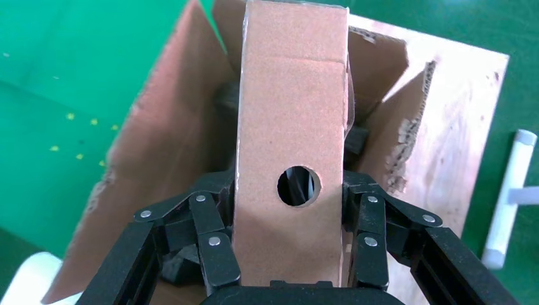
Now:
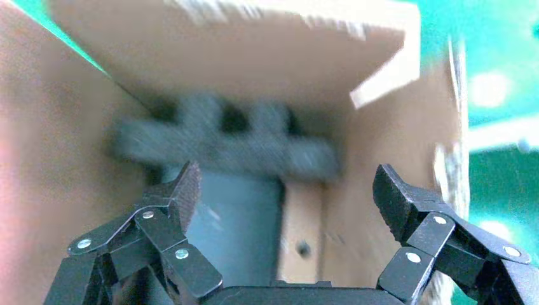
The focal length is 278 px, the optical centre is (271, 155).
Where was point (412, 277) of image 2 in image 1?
on the gripper
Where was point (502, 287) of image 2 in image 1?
on the gripper
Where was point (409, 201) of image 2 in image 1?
on the gripper
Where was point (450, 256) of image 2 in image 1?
on the gripper
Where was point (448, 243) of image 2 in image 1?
on the gripper
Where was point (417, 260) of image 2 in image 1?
on the gripper
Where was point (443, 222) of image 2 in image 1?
on the gripper
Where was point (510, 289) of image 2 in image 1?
on the gripper
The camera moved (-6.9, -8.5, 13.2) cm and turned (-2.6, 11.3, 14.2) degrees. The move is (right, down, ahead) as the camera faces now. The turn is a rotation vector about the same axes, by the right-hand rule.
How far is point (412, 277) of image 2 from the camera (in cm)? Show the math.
In image 1: it moves with the camera, so can't triangulate
Depth by eye ≈ 7.4 cm
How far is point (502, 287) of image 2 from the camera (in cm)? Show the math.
In image 1: it moves with the camera, so can't triangulate
Depth by eye ≈ 8.0 cm
